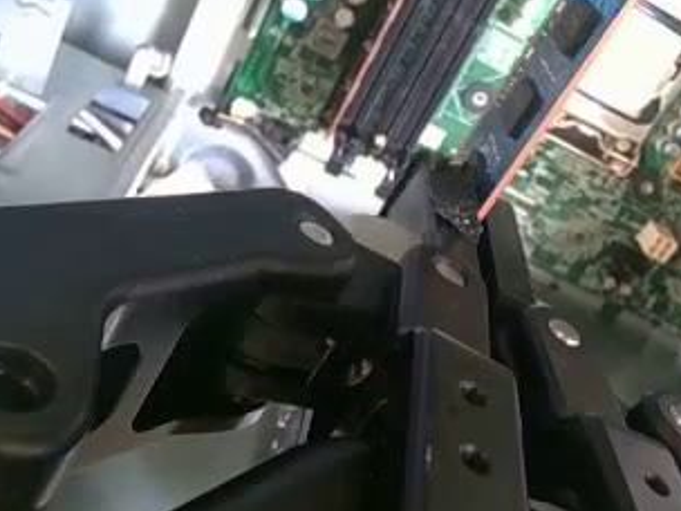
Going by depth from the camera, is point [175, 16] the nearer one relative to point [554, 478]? no
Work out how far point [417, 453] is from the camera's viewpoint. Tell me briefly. Approximately 8.0 cm.
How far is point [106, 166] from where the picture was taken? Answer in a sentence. It's roughly 26.9 cm from the lens.
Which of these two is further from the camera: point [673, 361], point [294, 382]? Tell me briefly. Probably point [673, 361].
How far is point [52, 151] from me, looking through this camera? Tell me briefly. About 26.4 cm from the camera.
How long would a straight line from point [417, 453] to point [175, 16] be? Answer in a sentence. That's roughly 27.5 cm.
